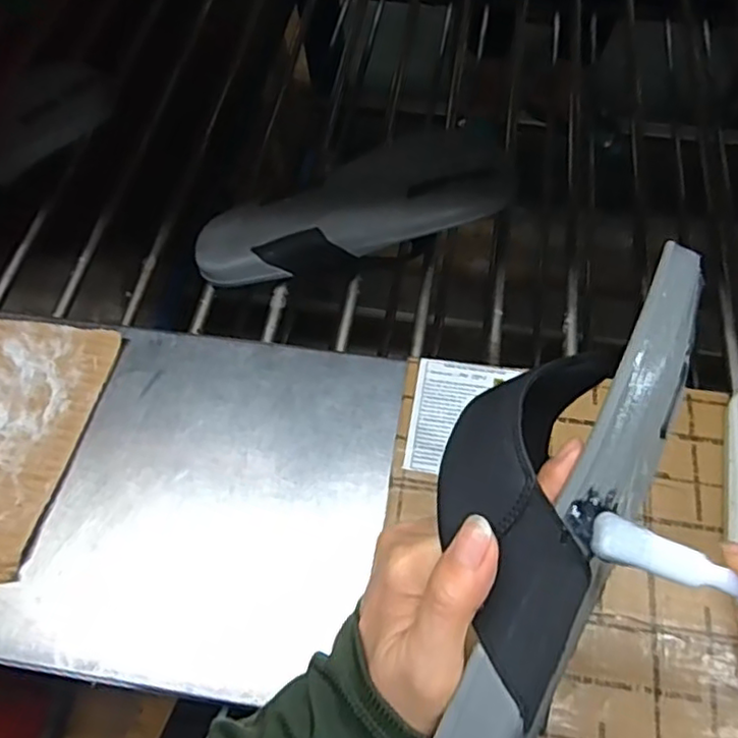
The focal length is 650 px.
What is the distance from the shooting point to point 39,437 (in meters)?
0.483

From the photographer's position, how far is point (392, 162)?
20.46 inches

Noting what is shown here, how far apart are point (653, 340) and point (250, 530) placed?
0.300 metres

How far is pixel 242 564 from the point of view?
0.437m

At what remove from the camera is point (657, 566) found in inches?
8.77

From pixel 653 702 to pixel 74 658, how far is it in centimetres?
33.8

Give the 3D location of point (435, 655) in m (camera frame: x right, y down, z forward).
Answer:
(0.023, 0.096, 0.232)

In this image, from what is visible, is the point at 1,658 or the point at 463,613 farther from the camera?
the point at 1,658

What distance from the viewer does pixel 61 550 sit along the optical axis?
453mm

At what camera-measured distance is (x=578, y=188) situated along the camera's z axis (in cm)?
96.2

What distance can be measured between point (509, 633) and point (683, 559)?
6.5 cm

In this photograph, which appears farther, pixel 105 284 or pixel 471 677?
pixel 105 284

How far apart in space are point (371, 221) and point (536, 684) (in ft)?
1.204

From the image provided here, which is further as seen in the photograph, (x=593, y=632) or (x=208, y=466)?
(x=208, y=466)

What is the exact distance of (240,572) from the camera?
0.435 m

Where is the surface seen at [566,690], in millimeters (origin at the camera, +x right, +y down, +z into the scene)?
(113, 182, 389)

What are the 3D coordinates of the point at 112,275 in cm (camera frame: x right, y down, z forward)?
(-29.2, -10.9, 75.0)

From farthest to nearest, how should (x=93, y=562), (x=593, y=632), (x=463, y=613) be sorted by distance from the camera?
(x=93, y=562) > (x=593, y=632) > (x=463, y=613)

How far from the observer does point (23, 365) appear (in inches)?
19.89

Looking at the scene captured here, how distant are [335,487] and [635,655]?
0.207 meters

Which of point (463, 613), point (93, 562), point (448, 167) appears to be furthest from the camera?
point (448, 167)

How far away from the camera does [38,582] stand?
44.3cm

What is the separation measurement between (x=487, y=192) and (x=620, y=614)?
30.8 cm
